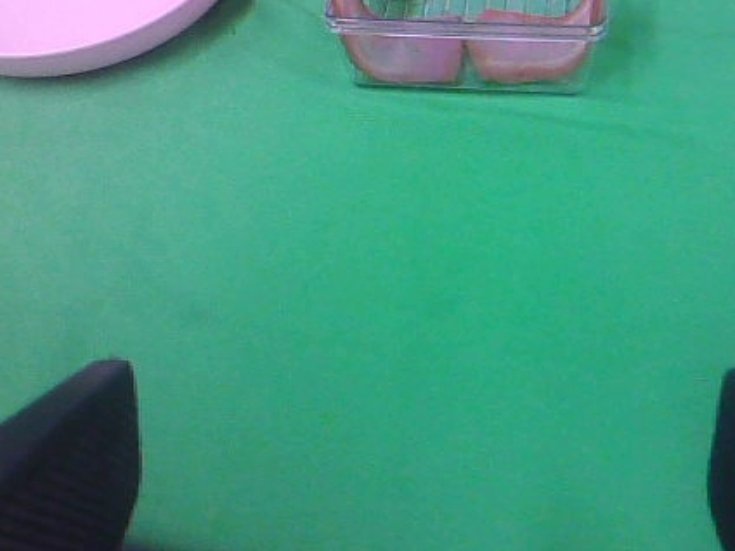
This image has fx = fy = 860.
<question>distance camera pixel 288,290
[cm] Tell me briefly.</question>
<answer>From where the picture was taken, pixel 288,290 is about 38.2cm away.</answer>
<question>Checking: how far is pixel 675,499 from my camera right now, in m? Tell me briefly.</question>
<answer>In this image, the depth of pixel 675,499 is roughly 0.316m.</answer>
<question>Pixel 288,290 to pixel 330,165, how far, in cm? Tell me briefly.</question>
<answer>The direct distance between pixel 288,290 and pixel 330,165 works out to 6.9cm.</answer>
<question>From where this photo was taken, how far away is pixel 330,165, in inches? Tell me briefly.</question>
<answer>Relative to the camera, pixel 330,165 sits at a depth of 16.3in.</answer>
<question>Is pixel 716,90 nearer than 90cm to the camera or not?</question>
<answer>Yes.</answer>
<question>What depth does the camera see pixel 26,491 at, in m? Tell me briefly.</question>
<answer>Pixel 26,491 has a depth from the camera of 0.092m.</answer>
